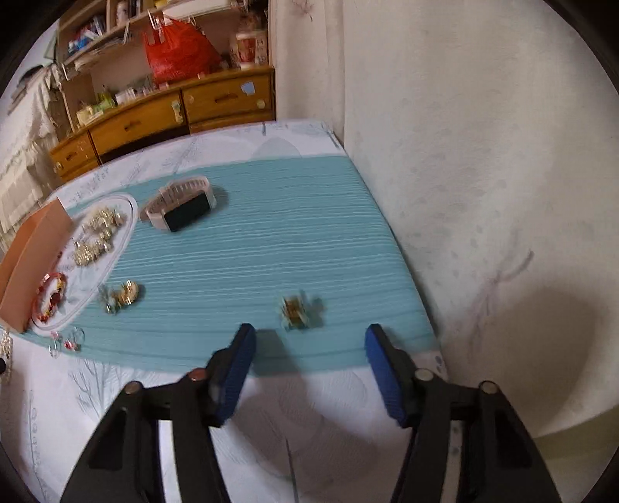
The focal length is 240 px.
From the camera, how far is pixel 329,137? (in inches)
11.7in or so.
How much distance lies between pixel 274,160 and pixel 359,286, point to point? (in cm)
Looks like 18.3cm.
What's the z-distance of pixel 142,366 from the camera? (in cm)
Somewhere near 10.9cm.
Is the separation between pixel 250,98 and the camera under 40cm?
No
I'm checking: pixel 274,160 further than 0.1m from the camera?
Yes
